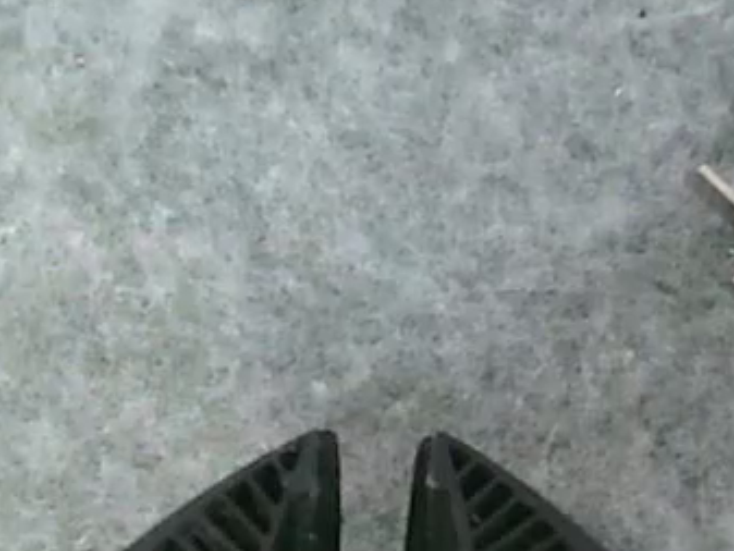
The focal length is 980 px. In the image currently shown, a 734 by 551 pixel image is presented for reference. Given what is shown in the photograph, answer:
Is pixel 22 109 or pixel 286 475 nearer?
pixel 286 475

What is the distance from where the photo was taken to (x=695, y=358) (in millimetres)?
138

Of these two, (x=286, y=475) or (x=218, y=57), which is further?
(x=218, y=57)

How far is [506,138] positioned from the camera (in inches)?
5.59

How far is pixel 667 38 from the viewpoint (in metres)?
0.144

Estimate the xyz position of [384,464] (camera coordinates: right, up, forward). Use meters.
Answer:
(0.002, -0.026, 0.135)

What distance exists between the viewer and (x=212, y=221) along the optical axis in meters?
0.140

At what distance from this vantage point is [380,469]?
135mm

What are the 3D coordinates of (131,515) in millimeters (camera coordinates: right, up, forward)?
(-32, -33, 134)

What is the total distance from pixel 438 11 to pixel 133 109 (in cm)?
4.6

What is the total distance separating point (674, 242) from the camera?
14.0 cm

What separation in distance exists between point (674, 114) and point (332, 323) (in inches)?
2.31

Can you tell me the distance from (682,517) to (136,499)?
76 millimetres

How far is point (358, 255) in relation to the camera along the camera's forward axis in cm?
13.9

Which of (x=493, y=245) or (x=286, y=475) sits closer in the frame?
(x=286, y=475)

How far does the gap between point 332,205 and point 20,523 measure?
60mm

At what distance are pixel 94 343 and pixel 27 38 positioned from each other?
0.146ft

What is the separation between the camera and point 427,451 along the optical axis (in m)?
0.122

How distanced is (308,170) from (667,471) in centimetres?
6.6

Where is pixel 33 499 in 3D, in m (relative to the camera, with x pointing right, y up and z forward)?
(-0.045, -0.030, 0.135)

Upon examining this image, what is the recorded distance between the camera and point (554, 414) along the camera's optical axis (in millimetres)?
137
